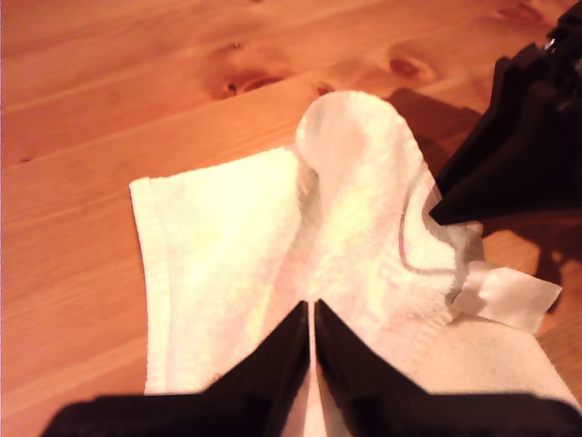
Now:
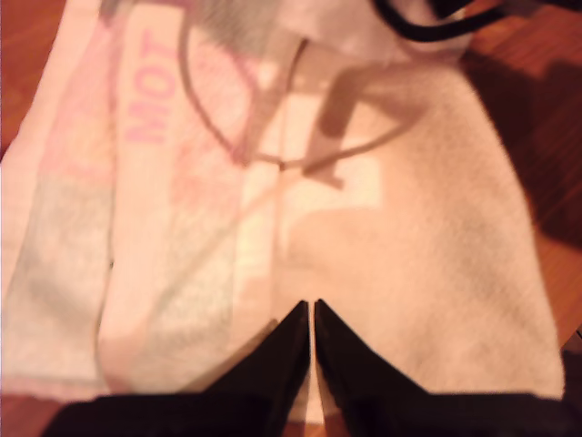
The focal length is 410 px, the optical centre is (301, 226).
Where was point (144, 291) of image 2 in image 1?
hidden
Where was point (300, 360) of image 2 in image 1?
on the gripper
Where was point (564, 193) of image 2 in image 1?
out of view
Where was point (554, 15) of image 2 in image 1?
out of view
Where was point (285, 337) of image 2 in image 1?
on the gripper
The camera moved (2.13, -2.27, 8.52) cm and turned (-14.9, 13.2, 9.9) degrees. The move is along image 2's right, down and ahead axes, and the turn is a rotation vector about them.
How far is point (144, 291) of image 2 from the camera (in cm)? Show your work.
In image 1: hidden, so can't triangulate
Depth by eye ≈ 15.2 cm
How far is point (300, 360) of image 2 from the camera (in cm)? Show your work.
In image 1: it moves with the camera, so can't triangulate
Depth by eye ≈ 10.4 cm
